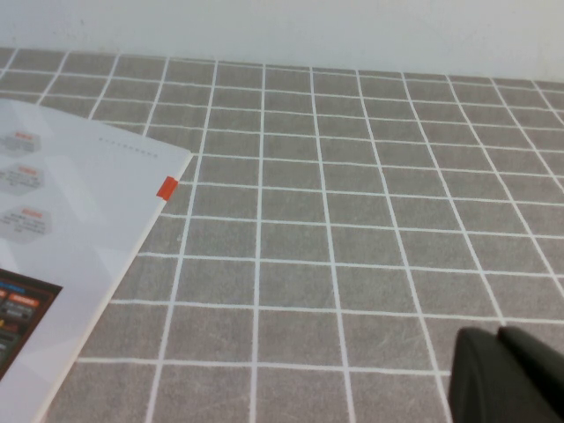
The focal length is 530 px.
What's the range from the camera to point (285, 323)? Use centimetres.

about 30.2 centimetres

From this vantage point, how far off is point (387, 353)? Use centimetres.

about 29.2 centimetres

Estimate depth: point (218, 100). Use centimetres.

about 49.2 centimetres

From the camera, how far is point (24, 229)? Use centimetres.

about 33.9 centimetres

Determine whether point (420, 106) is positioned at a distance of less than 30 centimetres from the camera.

nope

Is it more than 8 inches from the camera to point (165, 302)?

yep

